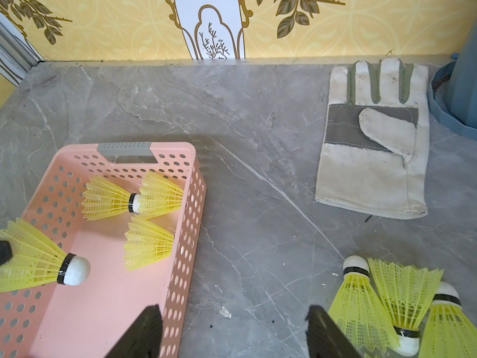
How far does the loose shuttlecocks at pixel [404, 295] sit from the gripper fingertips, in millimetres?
226 millimetres
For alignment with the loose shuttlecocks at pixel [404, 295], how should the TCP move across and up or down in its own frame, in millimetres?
right by 164 millimetres, then down by 114 millimetres
